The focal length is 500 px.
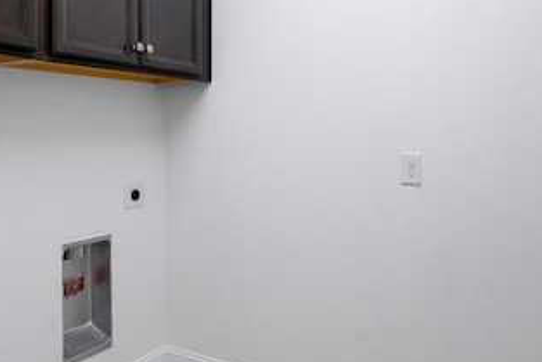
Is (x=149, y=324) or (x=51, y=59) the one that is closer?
(x=51, y=59)

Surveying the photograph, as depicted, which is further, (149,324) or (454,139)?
(149,324)

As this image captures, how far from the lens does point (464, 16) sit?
1800 mm

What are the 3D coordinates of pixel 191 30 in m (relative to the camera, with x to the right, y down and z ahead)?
(-0.36, -0.69, 2.27)

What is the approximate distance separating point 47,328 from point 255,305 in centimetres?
88

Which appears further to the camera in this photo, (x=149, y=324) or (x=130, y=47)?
(x=149, y=324)

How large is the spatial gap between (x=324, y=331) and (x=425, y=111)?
3.38ft

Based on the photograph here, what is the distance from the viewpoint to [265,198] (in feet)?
7.63

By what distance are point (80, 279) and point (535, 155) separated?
1952mm

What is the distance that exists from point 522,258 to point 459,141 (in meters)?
0.47

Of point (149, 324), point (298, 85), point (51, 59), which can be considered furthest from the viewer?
point (149, 324)

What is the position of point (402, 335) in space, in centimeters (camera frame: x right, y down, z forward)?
(53, 61, 204)

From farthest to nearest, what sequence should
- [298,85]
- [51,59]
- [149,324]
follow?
[149,324]
[298,85]
[51,59]

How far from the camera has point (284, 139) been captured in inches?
88.2

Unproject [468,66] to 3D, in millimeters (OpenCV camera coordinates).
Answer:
(732, -425, 1813)

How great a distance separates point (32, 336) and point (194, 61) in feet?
4.34

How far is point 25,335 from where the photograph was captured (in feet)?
6.70

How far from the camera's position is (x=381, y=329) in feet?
6.83

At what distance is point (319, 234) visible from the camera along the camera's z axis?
2.19m

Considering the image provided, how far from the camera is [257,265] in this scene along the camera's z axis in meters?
2.38

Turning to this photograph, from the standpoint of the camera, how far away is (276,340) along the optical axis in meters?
2.36

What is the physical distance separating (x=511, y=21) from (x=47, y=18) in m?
1.60

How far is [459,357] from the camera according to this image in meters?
1.93
